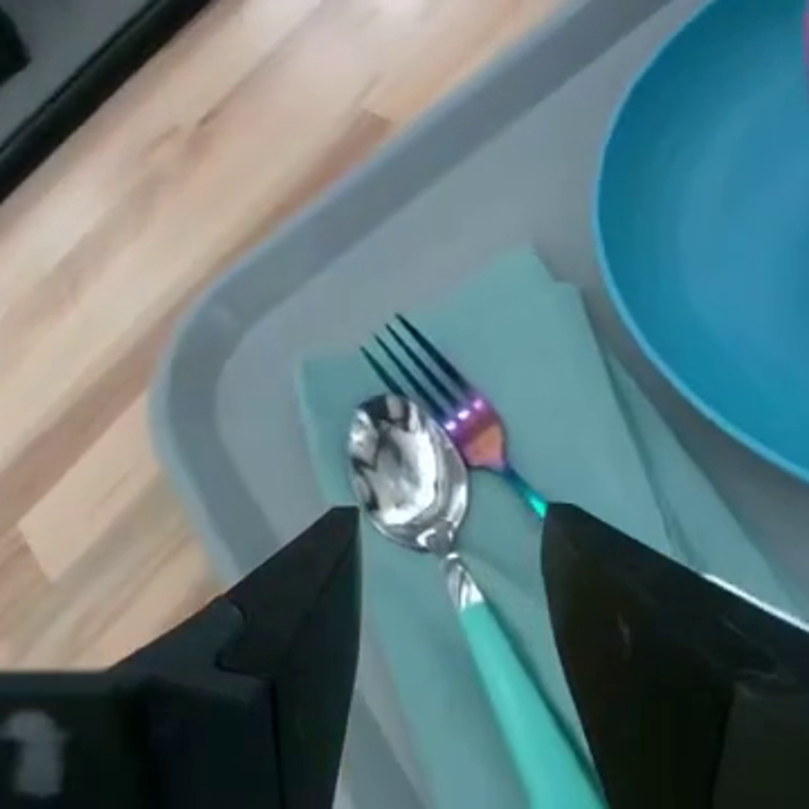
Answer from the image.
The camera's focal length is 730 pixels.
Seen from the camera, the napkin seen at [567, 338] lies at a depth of 27.1 cm.
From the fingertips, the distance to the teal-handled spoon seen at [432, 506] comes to 14.4 cm.
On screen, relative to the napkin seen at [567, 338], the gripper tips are lower.
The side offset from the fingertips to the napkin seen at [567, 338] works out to 5.5 cm to the right.
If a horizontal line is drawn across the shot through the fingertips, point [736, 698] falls below it.
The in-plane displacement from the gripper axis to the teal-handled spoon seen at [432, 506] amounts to 0.4 cm to the right and 6.2 cm down.
